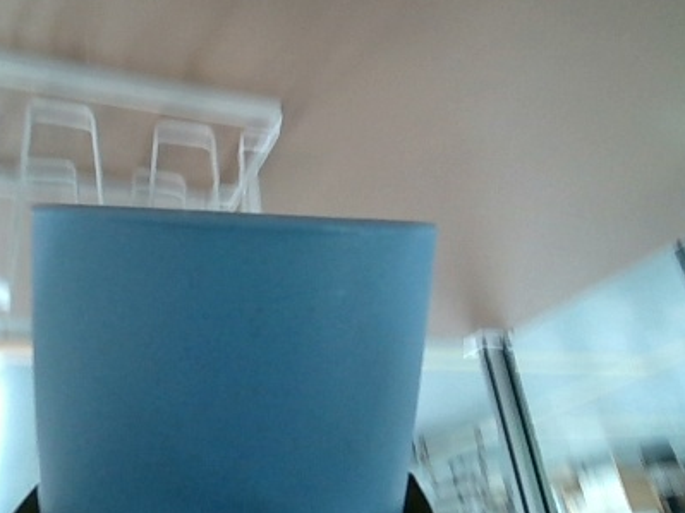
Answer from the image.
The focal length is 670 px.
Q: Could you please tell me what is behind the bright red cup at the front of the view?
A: The cup at the front is actually blue, and a white rack is partly visible behind it.
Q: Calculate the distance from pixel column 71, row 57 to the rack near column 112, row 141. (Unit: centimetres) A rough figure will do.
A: ~9 cm.
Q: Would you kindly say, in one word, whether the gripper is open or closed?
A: Open
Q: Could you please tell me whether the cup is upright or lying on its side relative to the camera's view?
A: Upright in the view
